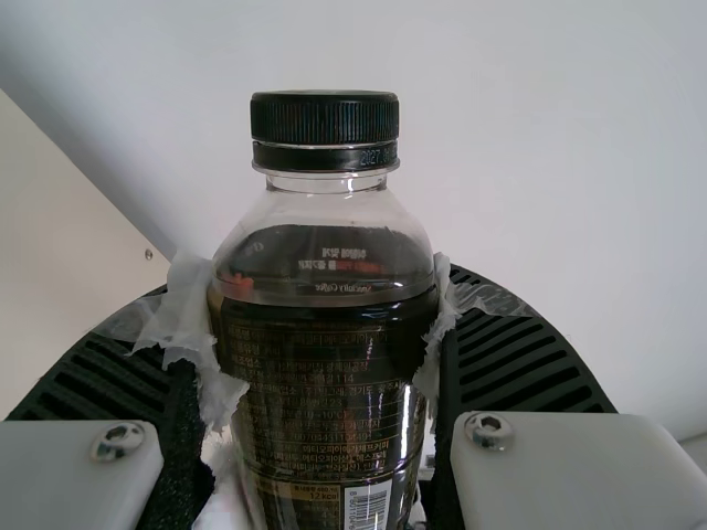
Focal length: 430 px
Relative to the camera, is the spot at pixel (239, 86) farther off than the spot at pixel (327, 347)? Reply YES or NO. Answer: YES
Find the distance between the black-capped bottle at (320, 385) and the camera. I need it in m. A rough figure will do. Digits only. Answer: 0.09
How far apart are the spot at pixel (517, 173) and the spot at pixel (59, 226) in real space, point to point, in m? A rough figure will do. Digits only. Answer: 0.53
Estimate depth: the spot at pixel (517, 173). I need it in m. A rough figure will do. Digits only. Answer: 0.54
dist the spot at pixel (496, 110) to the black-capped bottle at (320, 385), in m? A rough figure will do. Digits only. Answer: 0.45
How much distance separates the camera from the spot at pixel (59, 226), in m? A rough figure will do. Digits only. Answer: 0.45
